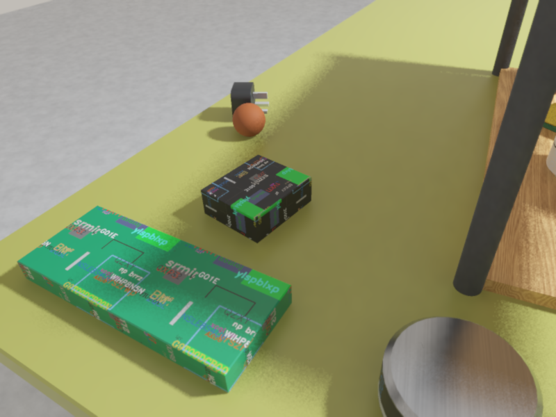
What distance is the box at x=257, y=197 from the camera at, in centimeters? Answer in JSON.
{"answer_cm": 39.4}
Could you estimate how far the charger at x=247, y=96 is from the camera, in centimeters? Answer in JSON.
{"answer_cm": 55.0}
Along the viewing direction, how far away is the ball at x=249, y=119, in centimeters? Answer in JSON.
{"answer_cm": 51.4}
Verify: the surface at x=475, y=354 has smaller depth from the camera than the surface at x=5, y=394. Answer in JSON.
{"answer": true}
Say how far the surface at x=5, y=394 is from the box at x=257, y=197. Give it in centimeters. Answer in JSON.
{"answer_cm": 115.0}
